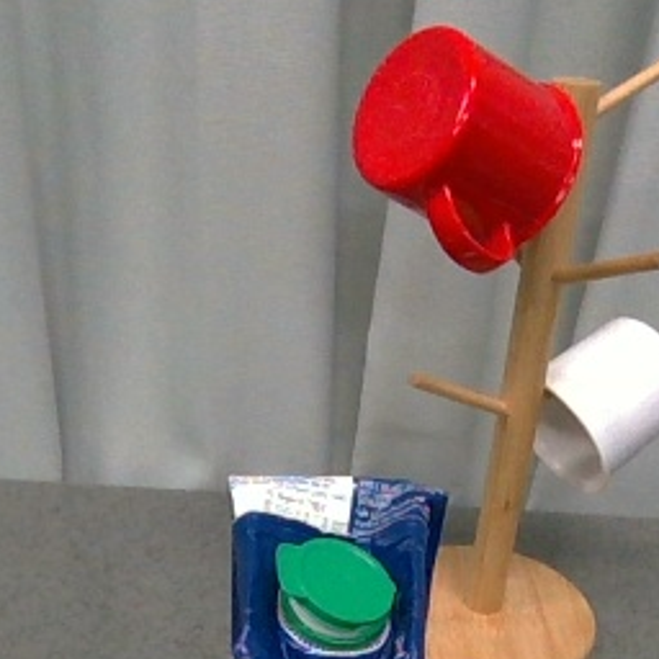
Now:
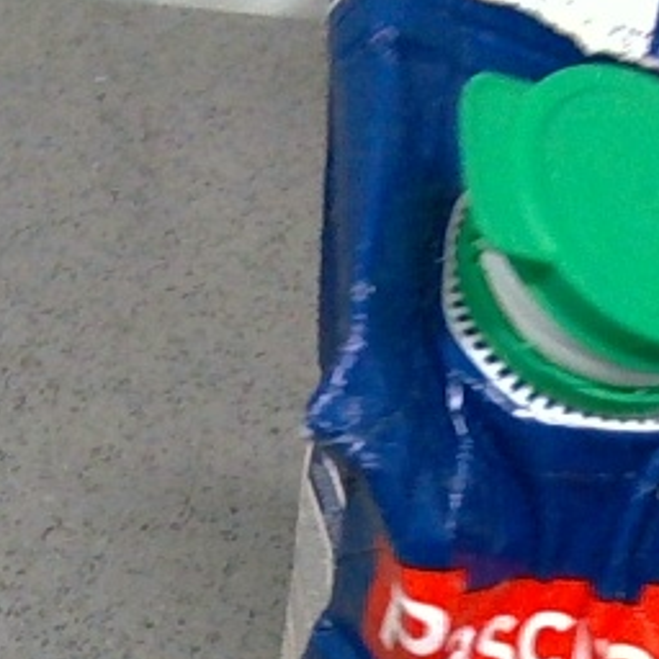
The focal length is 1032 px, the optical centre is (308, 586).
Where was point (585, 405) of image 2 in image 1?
[329, 647]
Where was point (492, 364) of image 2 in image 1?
[296, 635]
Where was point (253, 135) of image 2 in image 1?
[178, 564]
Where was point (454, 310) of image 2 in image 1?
[282, 619]
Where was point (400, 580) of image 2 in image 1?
out of view
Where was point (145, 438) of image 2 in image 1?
out of view
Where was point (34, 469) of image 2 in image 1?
out of view
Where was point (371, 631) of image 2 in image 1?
out of view
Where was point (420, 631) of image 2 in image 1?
out of view
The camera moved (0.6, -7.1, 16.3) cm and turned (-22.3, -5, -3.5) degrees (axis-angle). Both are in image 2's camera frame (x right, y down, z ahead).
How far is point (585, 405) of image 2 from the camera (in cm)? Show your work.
Same point in image 1: (329, 647)
Lens distortion: small
Without the rotation = (329, 647) rotated by (22.3, 5, 3.5) degrees = (433, 236)
Shift in y = 236 - 405 = -169 px
Pixels from centre = 236 - 586 = -350 px
Depth = (focal length * move down - pixels from centre * move ahead) / shift = (1032 * (-7.1) - (-350) * 16.3) / (-169) = (-7327.2 - (-5705)) / (-169) = -1622.2 / (-169) = 9.6 cm
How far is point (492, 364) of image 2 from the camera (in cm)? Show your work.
Same point in image 1: (296, 635)
Lens distortion: small
Without the rotation = (296, 635) rotated by (22.3, 5, 3.5) degrees = (399, 220)
Shift in y = 220 - 364 = -144 px
Pixels from centre = 220 - 586 = -366 px
Depth = (focal length * move down - pixels from centre * move ahead) / shift = (1032 * (-7.1) - (-366) * 16.3) / (-144) = (-7327.2 - (-5965.8)) / (-144) = -1361.4 / (-144) = 9.5 cm
